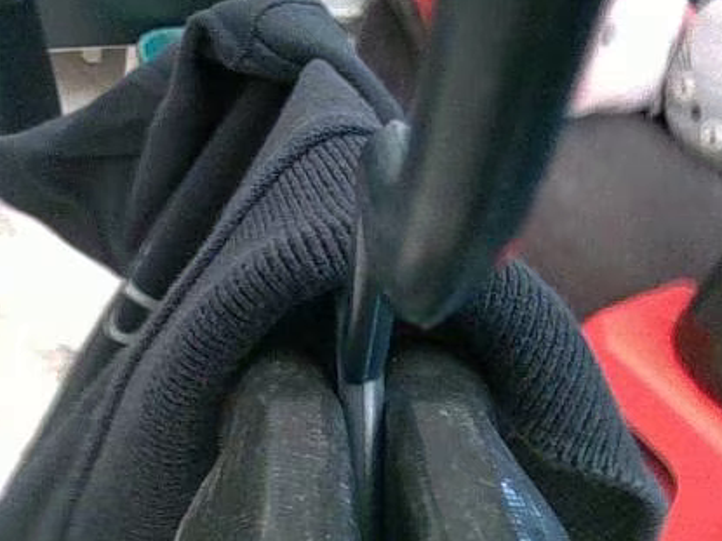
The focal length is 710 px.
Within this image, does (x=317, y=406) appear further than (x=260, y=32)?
No

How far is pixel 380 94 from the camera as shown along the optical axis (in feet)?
0.46

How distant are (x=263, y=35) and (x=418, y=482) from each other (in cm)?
11.6

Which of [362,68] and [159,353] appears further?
[362,68]

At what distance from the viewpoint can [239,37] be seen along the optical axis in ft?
0.51

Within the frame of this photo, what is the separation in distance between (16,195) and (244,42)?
151 millimetres

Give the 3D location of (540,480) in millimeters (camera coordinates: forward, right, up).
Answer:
(93, 23, -28)

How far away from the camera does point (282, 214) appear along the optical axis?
93 millimetres

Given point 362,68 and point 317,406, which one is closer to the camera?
point 317,406

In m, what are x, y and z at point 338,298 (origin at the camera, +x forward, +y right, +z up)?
(0.083, -0.003, -0.003)

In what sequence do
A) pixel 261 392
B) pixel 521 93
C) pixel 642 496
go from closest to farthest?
pixel 521 93 → pixel 261 392 → pixel 642 496

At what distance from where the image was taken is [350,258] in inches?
3.11

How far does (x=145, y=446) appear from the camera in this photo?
0.293 feet

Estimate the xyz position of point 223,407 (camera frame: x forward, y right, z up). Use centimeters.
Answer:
(8.3, -1.6, -1.6)

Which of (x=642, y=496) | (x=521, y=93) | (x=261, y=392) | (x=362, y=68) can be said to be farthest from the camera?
(x=362, y=68)

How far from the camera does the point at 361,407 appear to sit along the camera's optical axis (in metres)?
0.07

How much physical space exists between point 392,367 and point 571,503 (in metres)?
0.03

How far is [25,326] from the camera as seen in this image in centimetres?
107.0

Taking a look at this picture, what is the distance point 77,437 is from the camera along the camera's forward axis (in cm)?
11.1

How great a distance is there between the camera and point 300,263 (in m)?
0.08

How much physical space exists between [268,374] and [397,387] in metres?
0.01

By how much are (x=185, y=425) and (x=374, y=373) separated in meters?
0.03
